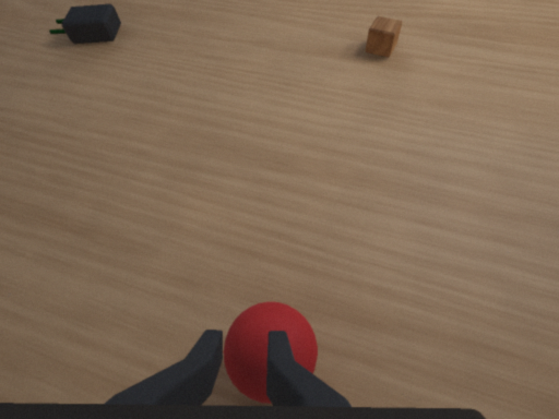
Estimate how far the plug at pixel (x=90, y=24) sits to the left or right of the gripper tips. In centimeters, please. left: 16.5 cm
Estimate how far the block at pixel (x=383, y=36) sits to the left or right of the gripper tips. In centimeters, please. right: 10.4 cm
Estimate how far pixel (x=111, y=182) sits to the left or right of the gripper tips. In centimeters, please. left: 10.5 cm
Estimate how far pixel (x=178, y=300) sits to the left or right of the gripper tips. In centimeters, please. left: 4.3 cm
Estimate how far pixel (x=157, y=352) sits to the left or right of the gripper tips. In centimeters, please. left: 5.0 cm
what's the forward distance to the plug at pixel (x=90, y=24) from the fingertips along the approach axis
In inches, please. ~8.2 in
